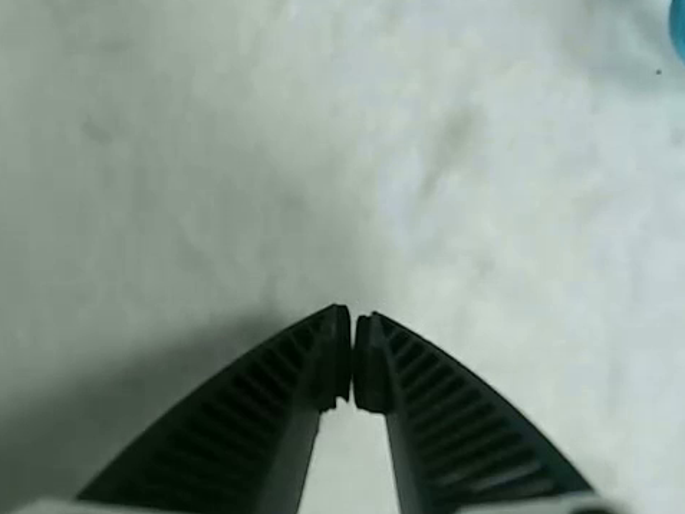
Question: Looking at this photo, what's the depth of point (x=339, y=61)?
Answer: 147 millimetres

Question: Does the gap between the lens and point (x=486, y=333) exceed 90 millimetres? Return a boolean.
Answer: true

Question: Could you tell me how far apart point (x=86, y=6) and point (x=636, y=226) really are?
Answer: 136 millimetres

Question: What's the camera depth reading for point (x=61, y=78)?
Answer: 144 millimetres

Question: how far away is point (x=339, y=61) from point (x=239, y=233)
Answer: 45 millimetres

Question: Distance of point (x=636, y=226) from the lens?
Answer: 153 millimetres

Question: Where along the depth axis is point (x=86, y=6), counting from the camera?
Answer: 145 millimetres

